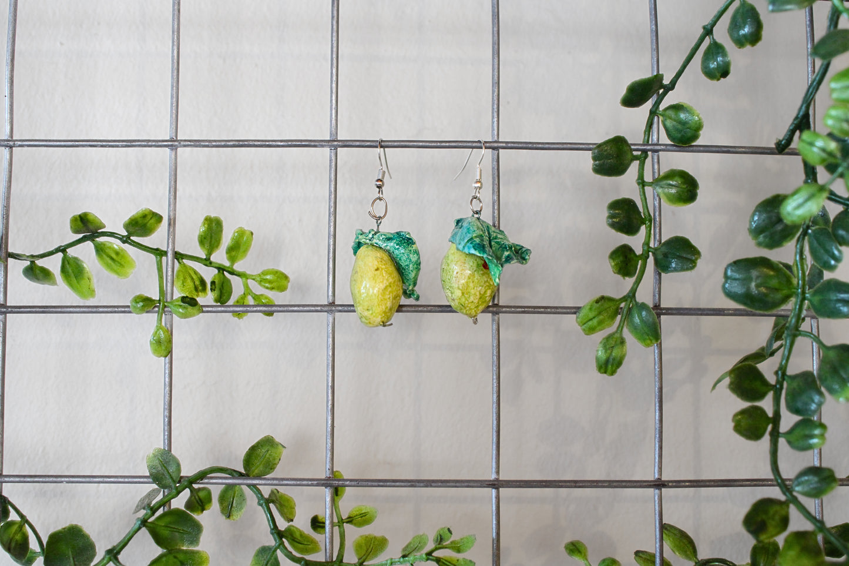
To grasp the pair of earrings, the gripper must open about 5.5 cm.
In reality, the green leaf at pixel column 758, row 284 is 1.5 cm wide.
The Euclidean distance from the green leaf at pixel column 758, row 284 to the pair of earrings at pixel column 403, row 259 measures 10.4 cm.
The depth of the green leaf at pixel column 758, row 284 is 20.6 cm.
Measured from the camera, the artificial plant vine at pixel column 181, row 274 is 25.9 cm away.
